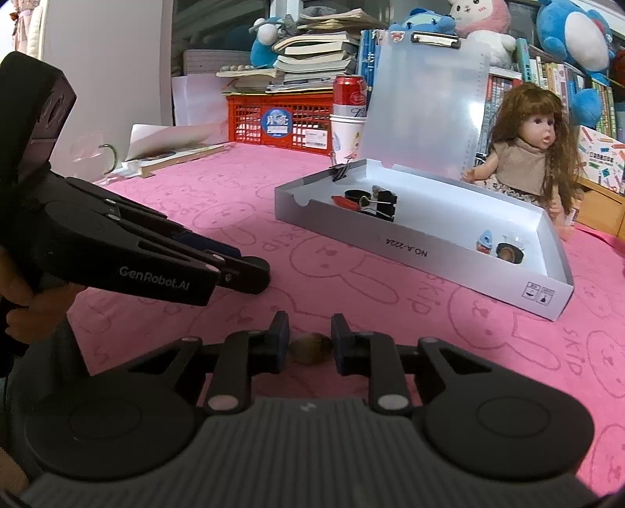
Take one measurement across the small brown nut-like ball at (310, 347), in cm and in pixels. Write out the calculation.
Real size ≈ 1.7 cm
Edges: (310, 332), (310, 364)
Apparent size = 364 − 332 = 32 px
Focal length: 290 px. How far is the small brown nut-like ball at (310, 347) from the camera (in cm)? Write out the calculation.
Distance from the camera = focal length × real size / apparent size = 290 × 1.7 / 32 = 15.4 cm
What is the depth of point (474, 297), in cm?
20.1
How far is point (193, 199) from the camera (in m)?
0.362
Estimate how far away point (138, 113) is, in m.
0.549
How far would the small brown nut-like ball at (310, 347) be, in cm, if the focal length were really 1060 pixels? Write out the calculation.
Distance from the camera = focal length × real size / apparent size = 1060 × 1.7 / 32 = 56.3 cm
